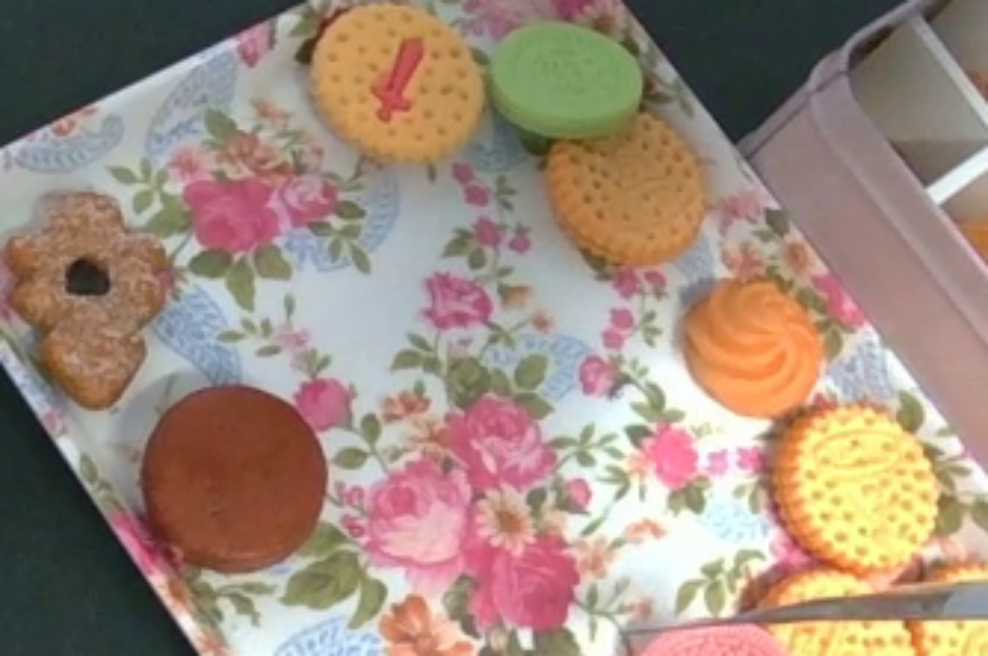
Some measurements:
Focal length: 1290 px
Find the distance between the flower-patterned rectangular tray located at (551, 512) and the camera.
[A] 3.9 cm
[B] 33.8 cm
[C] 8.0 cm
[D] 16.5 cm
[B]
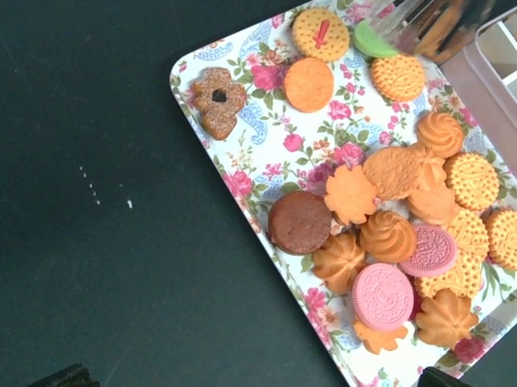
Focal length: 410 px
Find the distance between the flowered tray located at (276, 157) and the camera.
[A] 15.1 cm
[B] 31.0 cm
[B]
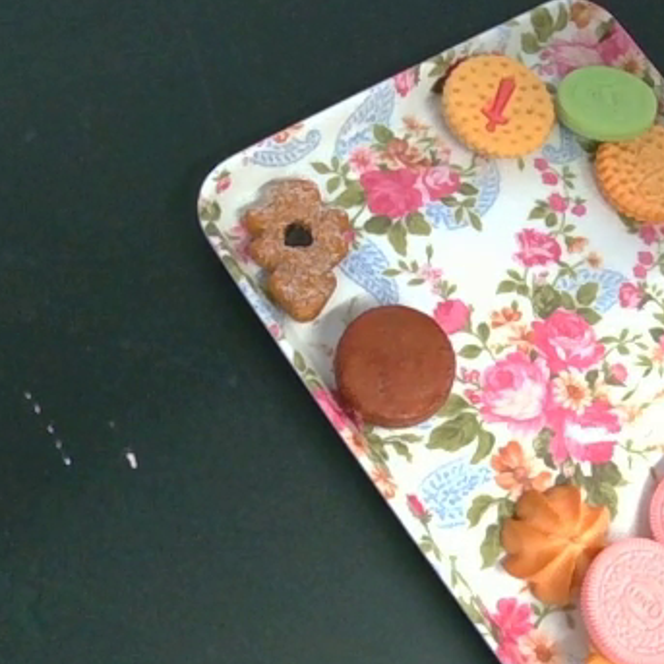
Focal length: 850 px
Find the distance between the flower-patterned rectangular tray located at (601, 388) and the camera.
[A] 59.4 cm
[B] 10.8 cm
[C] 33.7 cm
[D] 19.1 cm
[C]
